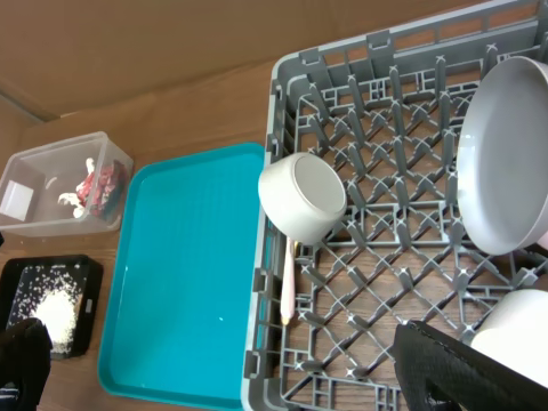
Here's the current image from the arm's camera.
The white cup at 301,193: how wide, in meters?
0.105 metres.
